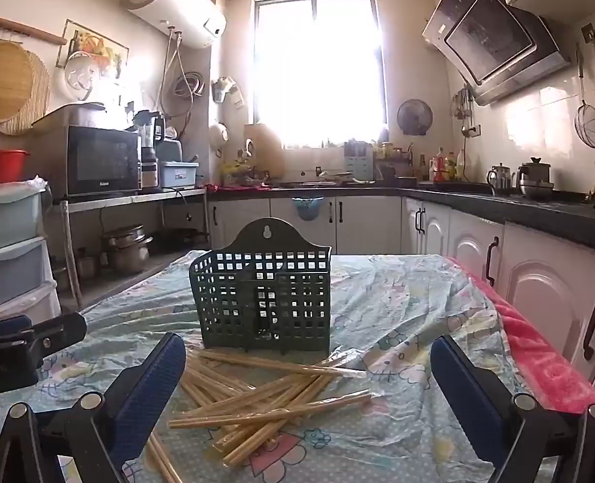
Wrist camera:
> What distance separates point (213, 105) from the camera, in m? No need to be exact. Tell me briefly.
I'd say 2.2 meters.
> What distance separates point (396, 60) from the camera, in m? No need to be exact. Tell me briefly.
I'd say 2.1 meters.
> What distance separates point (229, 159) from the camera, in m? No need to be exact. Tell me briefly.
I'd say 2.4 meters.
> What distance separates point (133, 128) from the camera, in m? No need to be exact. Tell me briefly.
I'd say 1.2 meters.
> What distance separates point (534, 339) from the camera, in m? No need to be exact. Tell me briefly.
I'd say 0.3 meters.
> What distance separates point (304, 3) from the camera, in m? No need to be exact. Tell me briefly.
I'd say 2.2 meters.
